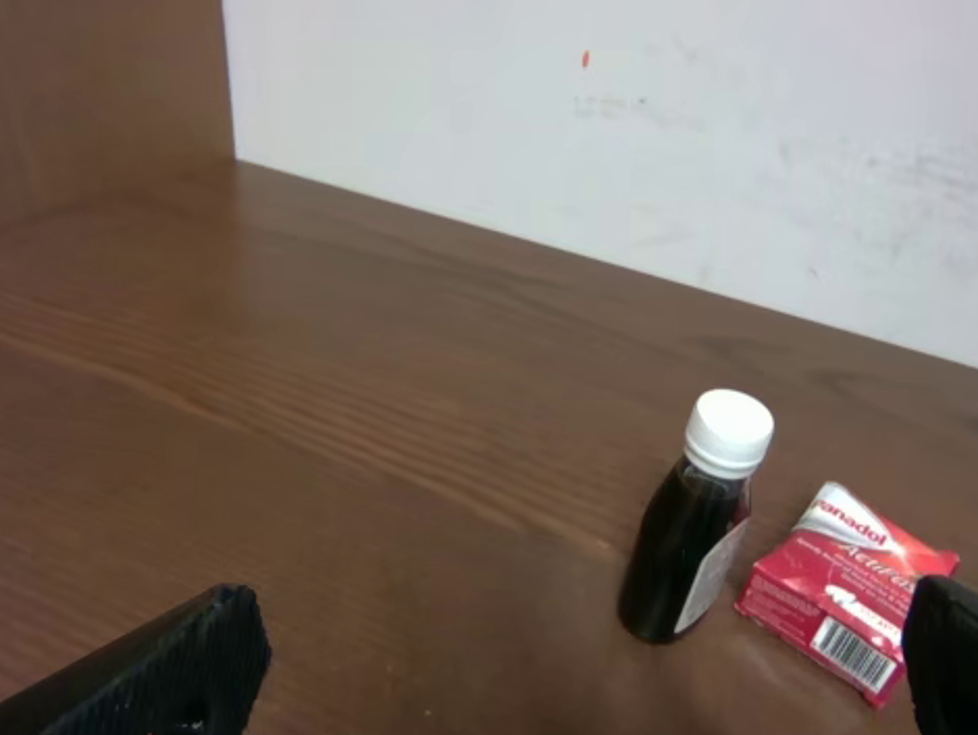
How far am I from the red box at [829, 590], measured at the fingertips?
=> 23 centimetres.
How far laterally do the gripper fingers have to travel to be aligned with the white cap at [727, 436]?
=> Right by 6 centimetres.
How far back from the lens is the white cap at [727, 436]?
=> 24 centimetres.
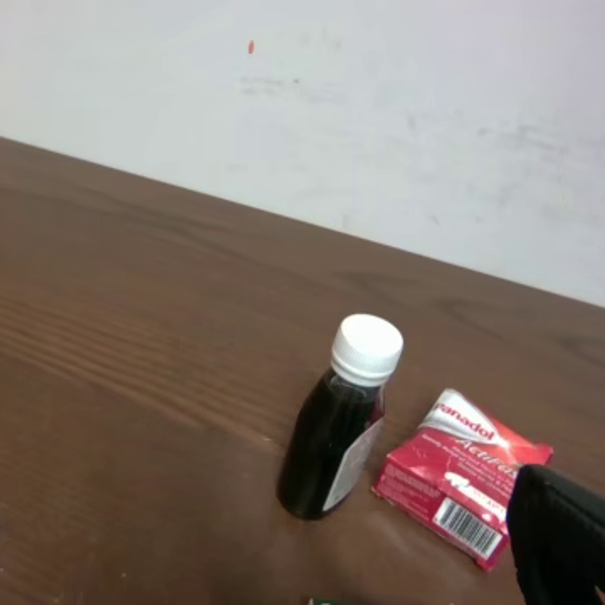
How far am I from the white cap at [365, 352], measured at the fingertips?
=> 16 centimetres.
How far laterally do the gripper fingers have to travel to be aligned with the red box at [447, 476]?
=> Right by 11 centimetres.
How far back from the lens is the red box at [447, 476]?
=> 29 centimetres.
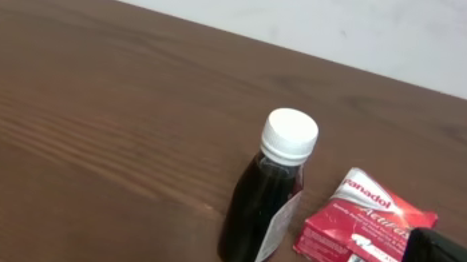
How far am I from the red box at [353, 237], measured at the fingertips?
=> 23 centimetres.
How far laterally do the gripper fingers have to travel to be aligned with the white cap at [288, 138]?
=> Right by 6 centimetres.
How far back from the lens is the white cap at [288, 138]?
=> 24 centimetres.
